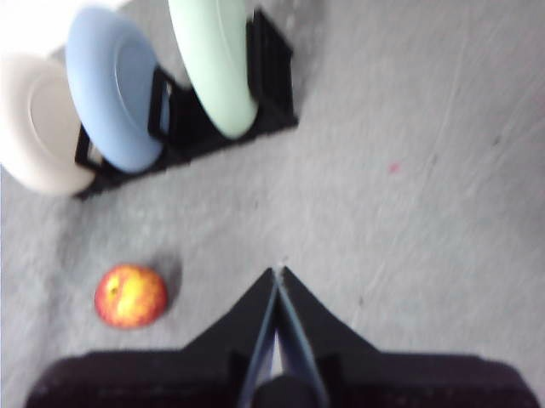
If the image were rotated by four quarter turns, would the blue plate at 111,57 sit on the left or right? Left
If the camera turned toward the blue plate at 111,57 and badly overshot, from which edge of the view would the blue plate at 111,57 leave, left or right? Right
